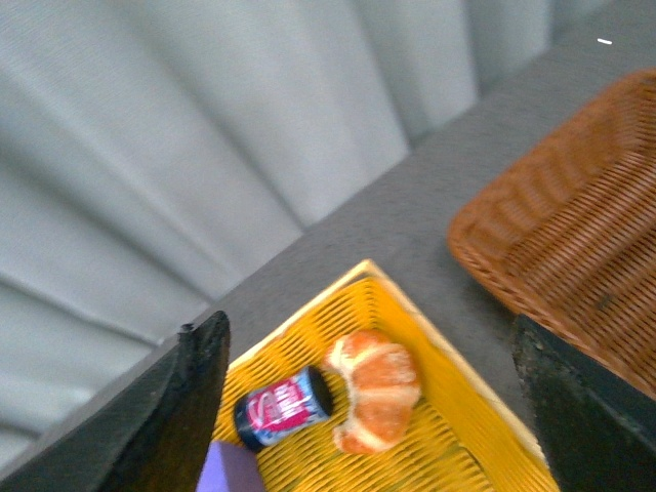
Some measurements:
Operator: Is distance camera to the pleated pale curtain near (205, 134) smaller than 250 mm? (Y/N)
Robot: N
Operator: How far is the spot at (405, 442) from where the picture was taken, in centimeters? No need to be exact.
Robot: 33 cm
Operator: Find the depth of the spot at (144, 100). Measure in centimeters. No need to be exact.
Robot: 32 cm
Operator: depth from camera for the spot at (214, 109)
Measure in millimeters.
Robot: 368 mm
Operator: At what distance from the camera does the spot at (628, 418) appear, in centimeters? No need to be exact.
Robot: 7 cm
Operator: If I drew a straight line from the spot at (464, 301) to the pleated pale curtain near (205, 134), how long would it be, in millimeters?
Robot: 280 mm
